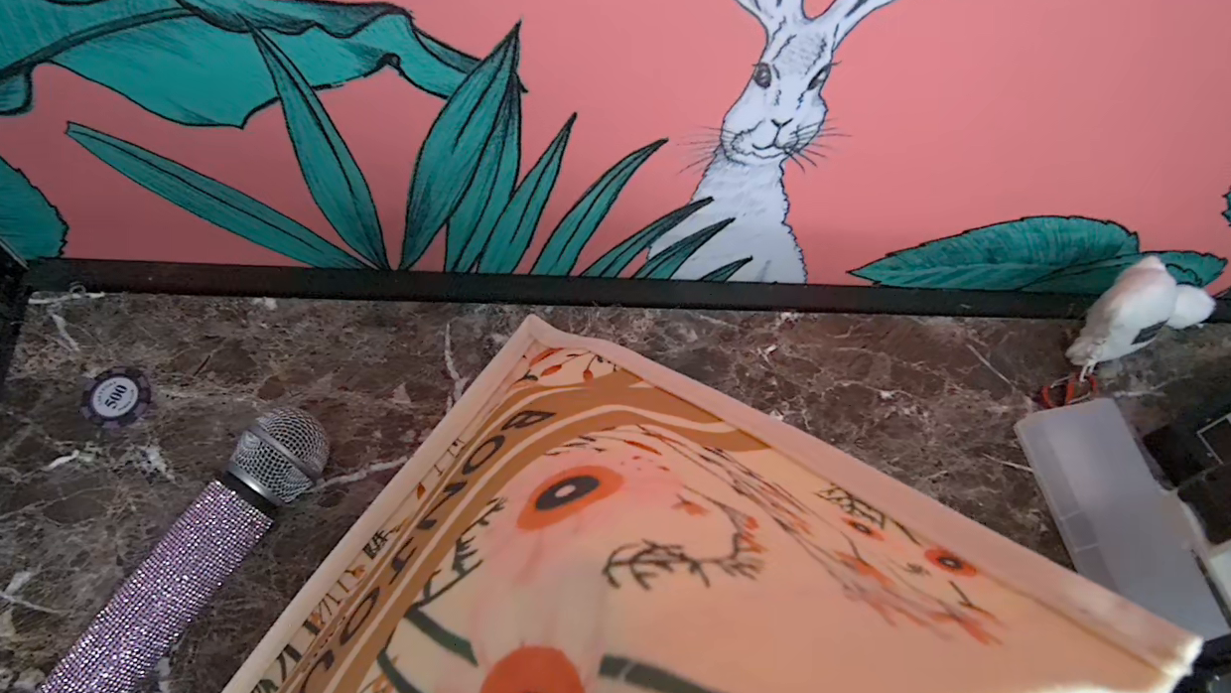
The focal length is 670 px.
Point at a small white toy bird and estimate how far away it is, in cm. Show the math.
Pixel: (1140, 320)
Opposite edges: (1117, 276), (1147, 342)
Apparent size = √((1147 - 1117)² + (342 - 276)²) = 72 px
True size ≈ 5.3 cm
Depth = focal length · true size / apparent size = 670 · 5.3 / 72 = 49.3 cm
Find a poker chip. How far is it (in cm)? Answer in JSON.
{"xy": [117, 399], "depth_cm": 43.8}
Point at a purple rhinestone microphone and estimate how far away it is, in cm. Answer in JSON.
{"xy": [142, 618], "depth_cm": 36.2}
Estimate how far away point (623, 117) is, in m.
0.413
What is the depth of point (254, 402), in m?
0.451
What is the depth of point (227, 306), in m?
0.475
